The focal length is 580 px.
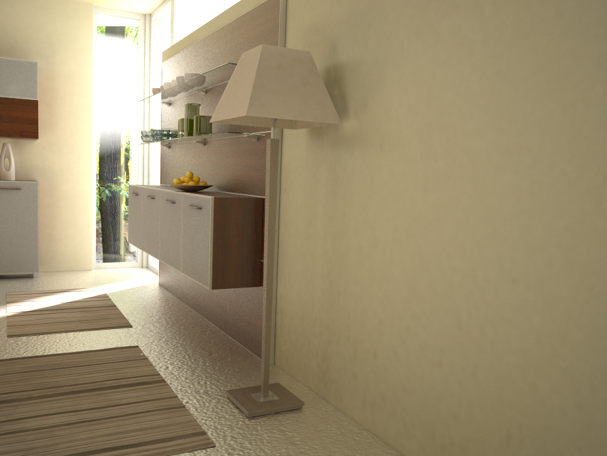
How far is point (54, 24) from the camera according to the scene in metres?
6.38

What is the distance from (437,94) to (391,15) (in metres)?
0.50

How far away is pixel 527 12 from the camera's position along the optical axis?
190cm

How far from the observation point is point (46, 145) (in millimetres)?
6449

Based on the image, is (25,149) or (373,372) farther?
(25,149)

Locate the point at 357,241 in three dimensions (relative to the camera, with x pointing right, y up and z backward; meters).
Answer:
(0.26, -0.07, -2.81)

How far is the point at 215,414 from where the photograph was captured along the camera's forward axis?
113 inches

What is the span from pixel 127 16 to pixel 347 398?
18.3 ft

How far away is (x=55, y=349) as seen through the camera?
382 cm

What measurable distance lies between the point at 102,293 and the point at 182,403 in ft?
9.38

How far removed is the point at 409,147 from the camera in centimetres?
245

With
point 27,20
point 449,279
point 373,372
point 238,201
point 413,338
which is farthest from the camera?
point 27,20

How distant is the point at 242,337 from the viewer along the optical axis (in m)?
4.02

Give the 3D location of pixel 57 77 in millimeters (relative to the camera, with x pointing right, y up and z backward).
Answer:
(-2692, 1646, -6436)

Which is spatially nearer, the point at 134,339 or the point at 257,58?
the point at 257,58

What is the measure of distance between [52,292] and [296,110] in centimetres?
382

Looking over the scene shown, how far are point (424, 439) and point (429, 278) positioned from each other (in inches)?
26.0

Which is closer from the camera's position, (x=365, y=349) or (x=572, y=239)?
(x=572, y=239)

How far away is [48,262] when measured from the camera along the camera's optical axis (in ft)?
21.5

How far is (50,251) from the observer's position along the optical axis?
21.5ft

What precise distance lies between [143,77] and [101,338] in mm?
3866

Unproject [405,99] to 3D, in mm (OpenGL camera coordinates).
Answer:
(434, 546, -2471)

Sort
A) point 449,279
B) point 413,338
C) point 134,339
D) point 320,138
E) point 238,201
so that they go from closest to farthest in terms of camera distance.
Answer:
point 449,279
point 413,338
point 320,138
point 238,201
point 134,339
